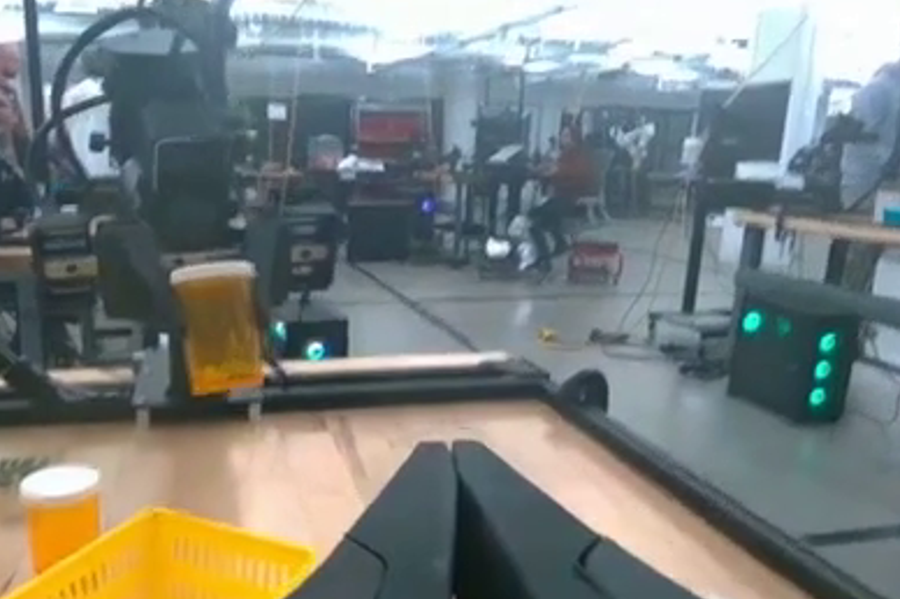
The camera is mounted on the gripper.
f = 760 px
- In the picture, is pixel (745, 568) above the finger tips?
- no
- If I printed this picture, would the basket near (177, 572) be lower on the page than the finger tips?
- yes
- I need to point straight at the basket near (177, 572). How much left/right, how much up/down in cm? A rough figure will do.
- left by 12 cm; down by 20 cm
